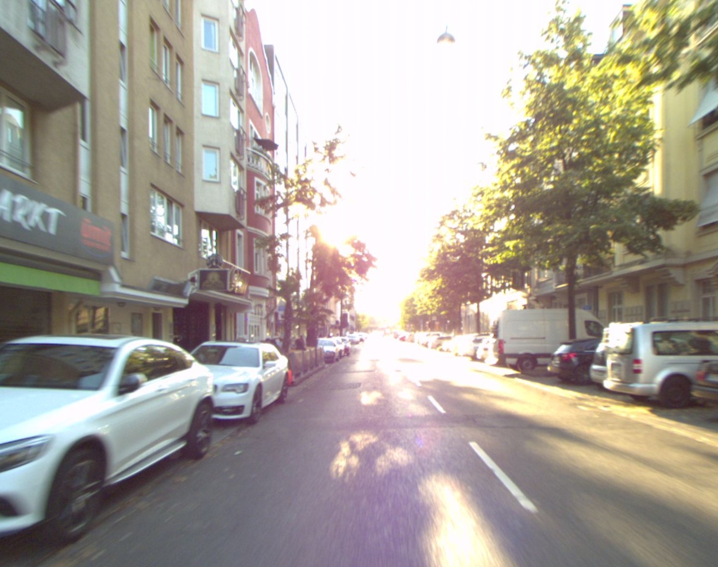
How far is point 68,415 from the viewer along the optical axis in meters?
4.45

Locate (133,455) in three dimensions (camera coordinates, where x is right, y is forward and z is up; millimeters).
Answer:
(-2183, 5029, -1688)

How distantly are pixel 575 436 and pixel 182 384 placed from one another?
20.6 ft

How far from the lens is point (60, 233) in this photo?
10524 mm

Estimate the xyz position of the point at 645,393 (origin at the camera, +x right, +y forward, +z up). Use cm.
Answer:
(597, 1042, -228)

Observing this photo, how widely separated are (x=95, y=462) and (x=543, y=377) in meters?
17.0

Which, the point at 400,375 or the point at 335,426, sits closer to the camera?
the point at 335,426

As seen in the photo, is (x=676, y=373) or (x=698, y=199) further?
(x=698, y=199)

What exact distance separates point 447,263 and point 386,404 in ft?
84.0

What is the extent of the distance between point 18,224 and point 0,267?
0.80 meters

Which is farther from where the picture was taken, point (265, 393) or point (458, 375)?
point (458, 375)

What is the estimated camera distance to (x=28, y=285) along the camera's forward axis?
997 centimetres

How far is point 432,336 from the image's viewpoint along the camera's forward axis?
60137 mm

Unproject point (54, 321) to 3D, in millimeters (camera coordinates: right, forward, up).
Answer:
(-7165, 12652, -945)

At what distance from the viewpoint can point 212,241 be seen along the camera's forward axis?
974 inches

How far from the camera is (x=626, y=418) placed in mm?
10232

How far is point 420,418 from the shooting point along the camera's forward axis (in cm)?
1024

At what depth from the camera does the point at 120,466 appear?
4.78 meters

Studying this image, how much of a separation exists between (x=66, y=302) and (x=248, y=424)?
636cm

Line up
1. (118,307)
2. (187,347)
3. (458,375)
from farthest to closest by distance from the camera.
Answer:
(187,347), (458,375), (118,307)

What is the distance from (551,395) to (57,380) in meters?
12.4

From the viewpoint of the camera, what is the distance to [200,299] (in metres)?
20.6

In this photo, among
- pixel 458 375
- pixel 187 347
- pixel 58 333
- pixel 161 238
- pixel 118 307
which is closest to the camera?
pixel 58 333
